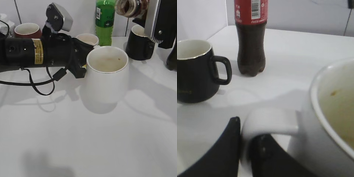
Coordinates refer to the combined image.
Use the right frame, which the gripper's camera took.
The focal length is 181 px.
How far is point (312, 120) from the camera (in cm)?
7.8
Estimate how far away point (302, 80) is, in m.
0.37
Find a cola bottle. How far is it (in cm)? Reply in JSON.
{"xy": [250, 37], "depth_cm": 34.4}
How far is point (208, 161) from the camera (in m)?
0.07
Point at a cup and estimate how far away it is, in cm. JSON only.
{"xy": [337, 122], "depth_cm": 13.1}
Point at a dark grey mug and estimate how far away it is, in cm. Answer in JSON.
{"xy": [191, 70], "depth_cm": 29.2}
